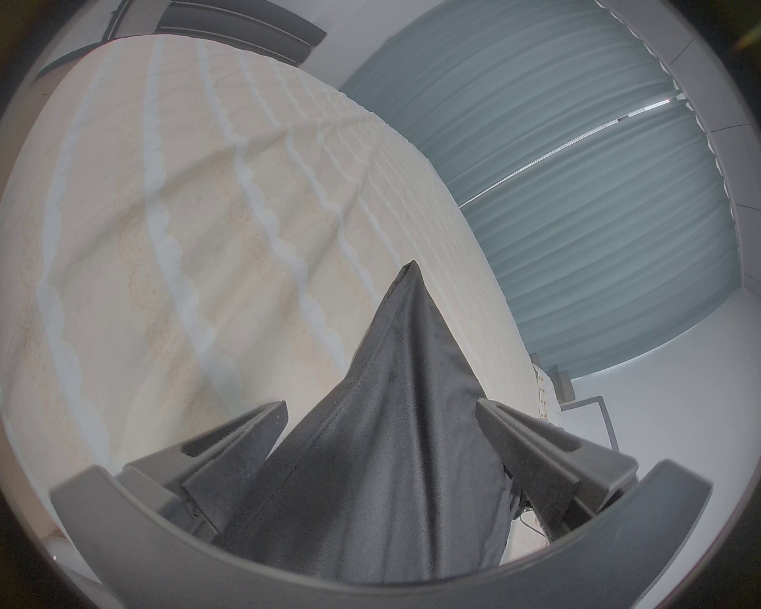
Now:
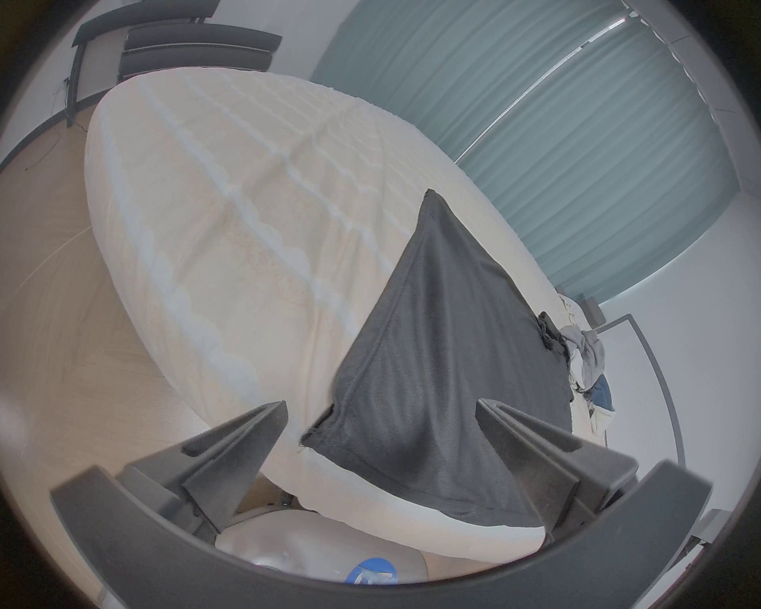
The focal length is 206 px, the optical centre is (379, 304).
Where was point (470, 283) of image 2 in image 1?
[418, 425]
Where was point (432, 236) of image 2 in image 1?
[378, 345]
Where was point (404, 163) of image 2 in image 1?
[390, 203]
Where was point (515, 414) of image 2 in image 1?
on the gripper
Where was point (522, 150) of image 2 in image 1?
[532, 210]
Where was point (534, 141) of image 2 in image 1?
[546, 204]
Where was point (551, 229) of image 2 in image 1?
[541, 296]
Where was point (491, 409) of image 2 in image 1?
on the gripper
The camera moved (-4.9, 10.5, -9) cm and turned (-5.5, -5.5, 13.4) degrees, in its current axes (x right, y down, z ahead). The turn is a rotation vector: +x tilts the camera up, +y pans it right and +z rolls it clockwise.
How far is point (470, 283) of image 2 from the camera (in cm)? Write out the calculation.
In image 1: (418, 425)
Lens distortion: too large to triangulate
Depth ≈ 25.8 cm
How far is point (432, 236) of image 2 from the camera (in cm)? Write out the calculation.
In image 1: (378, 345)
Lens distortion: small
With the camera's turn undone = (378, 345) rotated by (5.5, 5.5, -13.4) degrees = (405, 322)
Parallax in y = 322 - 236 = 86 px
Pixels from centre = 322 - 304 = 18 px
Depth = (focal length × move down - pixels from centre × move ahead) / parallax = (206 × 10.5 - 18 × (-9)) / 86 = (2163 - (-162)) / 86 = 2325 / 86 = 27.0 cm
